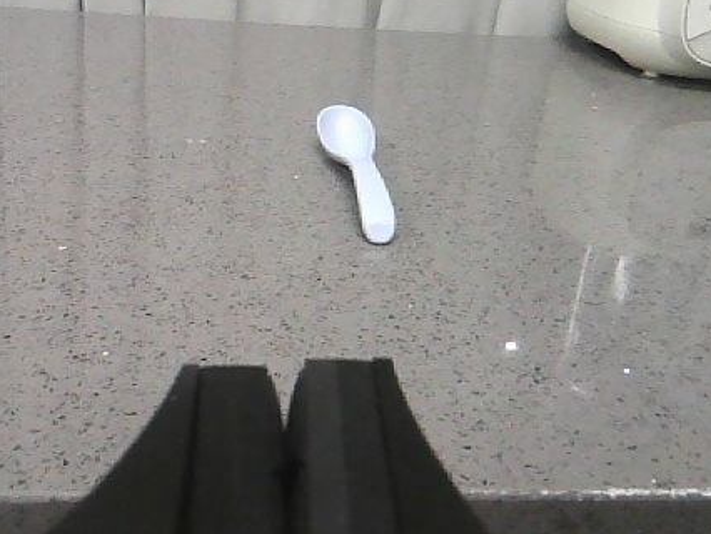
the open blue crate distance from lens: Not in the image.
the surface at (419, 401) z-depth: 31.1 centimeters.
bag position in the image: Not in this picture.
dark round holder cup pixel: No dark round holder cup visible.
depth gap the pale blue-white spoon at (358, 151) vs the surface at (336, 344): 14.8 centimeters.
